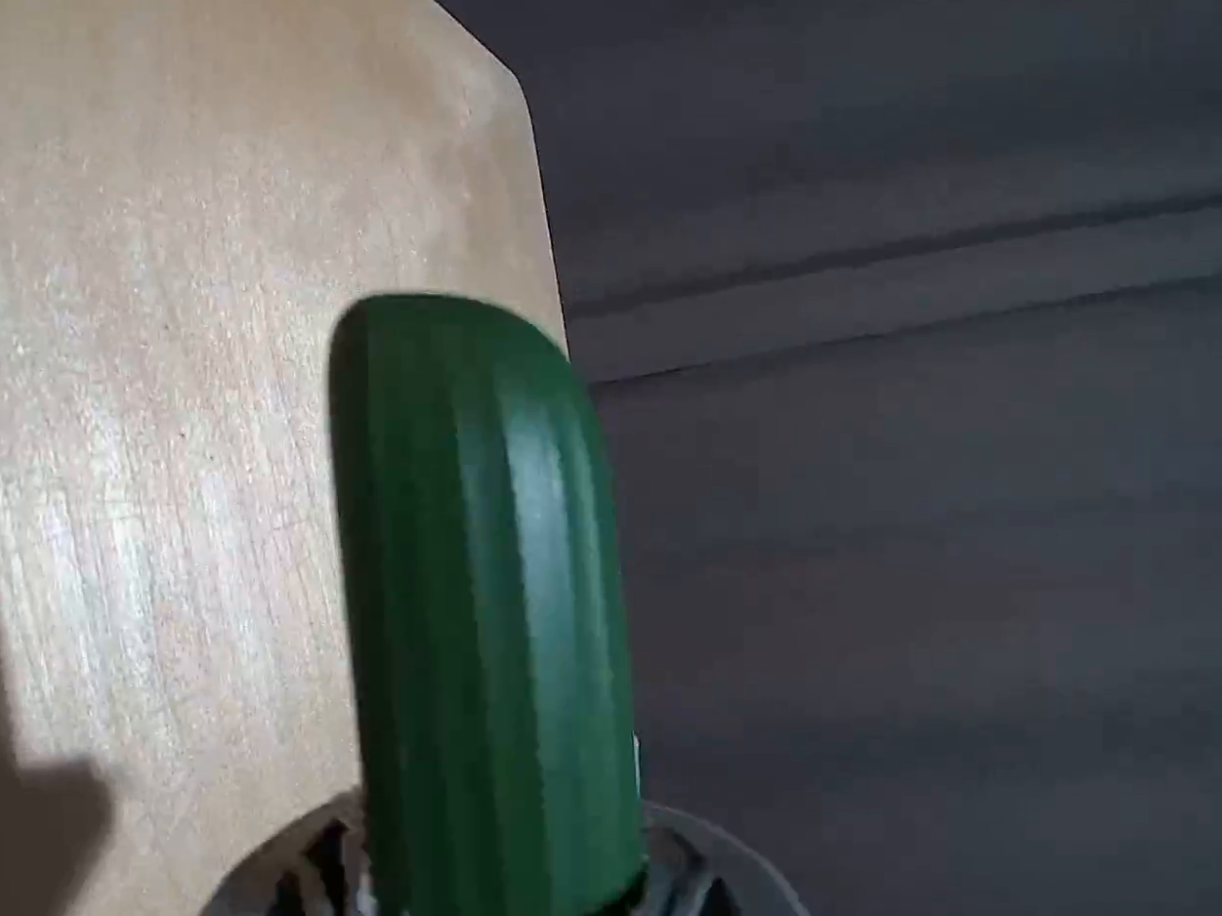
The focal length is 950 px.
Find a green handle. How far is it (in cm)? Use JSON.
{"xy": [466, 437], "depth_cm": 9.0}
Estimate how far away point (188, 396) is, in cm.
17.6
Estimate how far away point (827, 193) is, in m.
0.912
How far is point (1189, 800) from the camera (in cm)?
91.6
